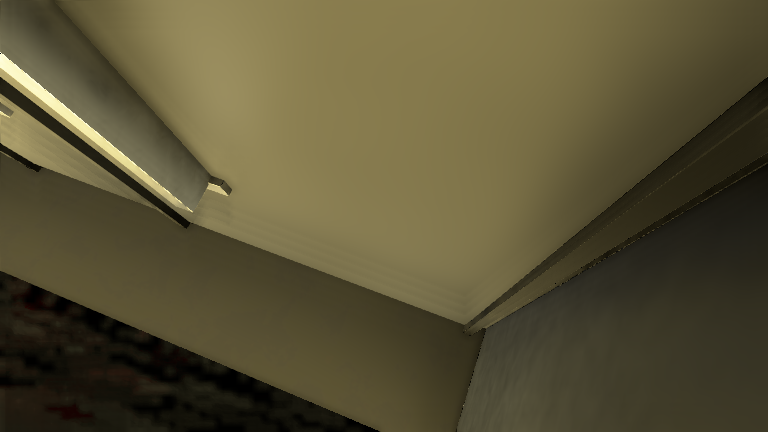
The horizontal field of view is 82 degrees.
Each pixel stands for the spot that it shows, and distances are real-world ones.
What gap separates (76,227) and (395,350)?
150.8 cm

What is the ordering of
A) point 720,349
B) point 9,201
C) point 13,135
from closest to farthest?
1. point 720,349
2. point 13,135
3. point 9,201

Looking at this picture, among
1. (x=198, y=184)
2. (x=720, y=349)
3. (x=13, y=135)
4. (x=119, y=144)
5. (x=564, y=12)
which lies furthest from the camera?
(x=13, y=135)

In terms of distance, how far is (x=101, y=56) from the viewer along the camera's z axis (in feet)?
2.264

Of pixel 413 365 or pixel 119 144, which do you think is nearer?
pixel 119 144

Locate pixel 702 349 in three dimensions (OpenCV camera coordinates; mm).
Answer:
(308, 129, 432)

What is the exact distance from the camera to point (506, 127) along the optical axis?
48.1 cm

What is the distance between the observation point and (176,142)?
92.9 centimetres

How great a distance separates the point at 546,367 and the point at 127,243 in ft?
5.928

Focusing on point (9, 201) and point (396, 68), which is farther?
point (9, 201)

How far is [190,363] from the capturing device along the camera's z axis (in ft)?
4.764

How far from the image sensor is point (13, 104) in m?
1.092

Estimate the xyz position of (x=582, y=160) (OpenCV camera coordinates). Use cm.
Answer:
(21.6, -6.0, 48.5)

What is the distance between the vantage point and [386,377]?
173.4 cm

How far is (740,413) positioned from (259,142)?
0.719 meters

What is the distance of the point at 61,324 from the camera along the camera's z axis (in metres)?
1.211

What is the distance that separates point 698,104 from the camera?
0.360 meters

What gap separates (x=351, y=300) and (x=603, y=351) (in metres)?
1.285

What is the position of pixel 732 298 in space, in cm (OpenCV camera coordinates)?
(32.3, 7.7, 41.4)

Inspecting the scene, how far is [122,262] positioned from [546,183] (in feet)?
6.307

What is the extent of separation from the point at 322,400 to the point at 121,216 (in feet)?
3.965

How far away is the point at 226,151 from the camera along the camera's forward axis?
891 mm

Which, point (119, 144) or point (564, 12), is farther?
point (119, 144)
